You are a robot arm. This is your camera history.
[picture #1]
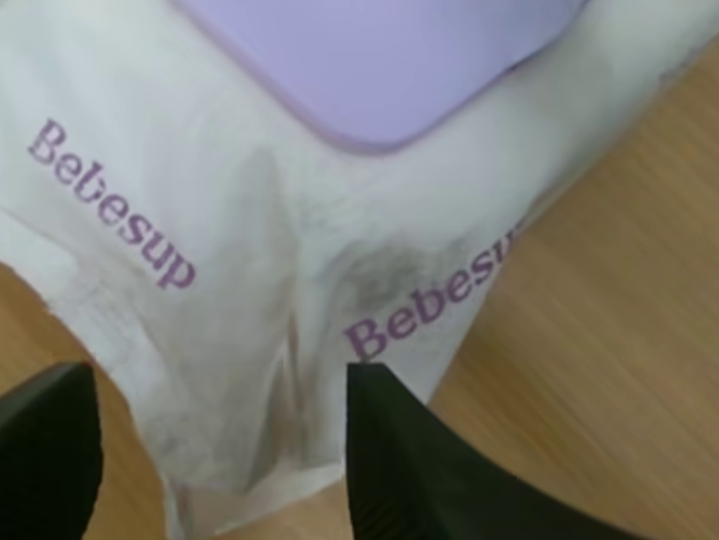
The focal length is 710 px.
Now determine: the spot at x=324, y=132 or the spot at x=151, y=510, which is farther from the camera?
the spot at x=151, y=510
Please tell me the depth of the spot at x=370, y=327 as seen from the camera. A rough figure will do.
14 centimetres
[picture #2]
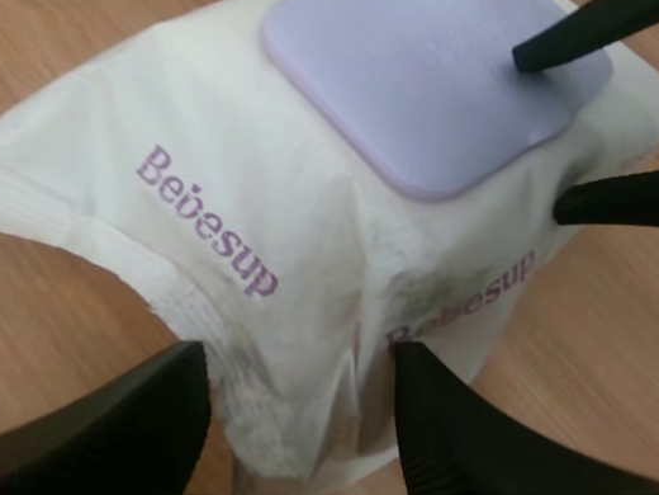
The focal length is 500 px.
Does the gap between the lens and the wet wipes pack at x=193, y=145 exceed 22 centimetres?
no
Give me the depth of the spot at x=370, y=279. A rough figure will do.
11 centimetres
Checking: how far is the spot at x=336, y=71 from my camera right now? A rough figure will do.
12 centimetres
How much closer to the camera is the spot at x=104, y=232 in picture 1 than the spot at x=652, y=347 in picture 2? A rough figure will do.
7 centimetres
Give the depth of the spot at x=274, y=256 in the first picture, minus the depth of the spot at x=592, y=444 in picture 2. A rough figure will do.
-5 centimetres
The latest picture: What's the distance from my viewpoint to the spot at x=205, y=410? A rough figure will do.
13 centimetres
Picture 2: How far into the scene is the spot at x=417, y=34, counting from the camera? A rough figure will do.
13 centimetres
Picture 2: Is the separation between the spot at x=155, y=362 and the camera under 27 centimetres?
yes
